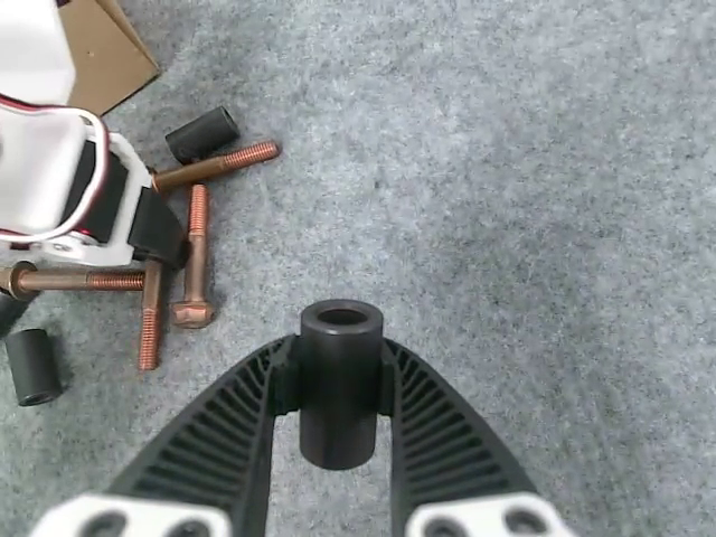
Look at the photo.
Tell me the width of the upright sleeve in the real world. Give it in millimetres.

19mm

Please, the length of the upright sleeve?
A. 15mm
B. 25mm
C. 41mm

C

